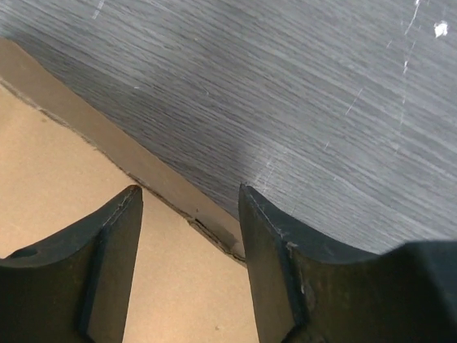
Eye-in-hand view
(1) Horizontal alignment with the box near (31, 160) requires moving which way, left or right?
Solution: My answer: left.
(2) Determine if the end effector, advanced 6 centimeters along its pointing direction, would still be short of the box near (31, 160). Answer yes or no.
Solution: No.
